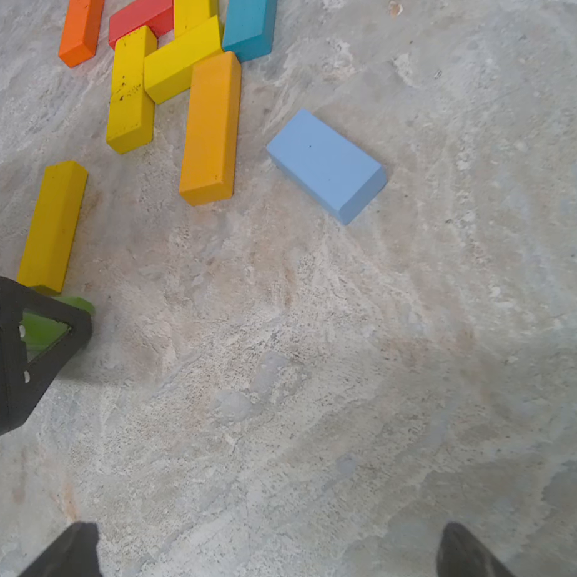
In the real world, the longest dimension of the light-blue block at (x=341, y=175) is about 0.060m.
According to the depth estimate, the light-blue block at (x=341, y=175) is 0.201m from the camera.
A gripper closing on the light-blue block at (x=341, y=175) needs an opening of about 0.030m.
